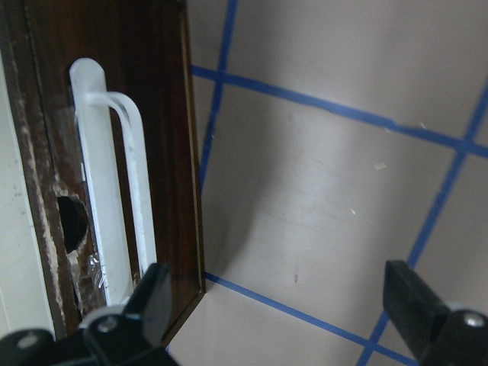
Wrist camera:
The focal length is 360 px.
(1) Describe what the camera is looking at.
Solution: The camera looks down at a pale tiled surface with blue lines between the tiles. Along the left is a worn, dark brown wooden piece with a white, bar-like fitting on it. Black gripper fingers show at the bottom of the view.
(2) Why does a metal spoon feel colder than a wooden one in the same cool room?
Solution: Metal conducts heat away from your hand faster than wood does, so it feels colder even at the same temperature.
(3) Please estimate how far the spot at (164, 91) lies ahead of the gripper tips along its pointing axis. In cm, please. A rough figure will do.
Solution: 19 cm
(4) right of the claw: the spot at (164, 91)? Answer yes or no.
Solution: No
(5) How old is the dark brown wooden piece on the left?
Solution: I can't tell its age from the photo.
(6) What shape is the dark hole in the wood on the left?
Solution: It looks rounded, roughly like a circle or oval.
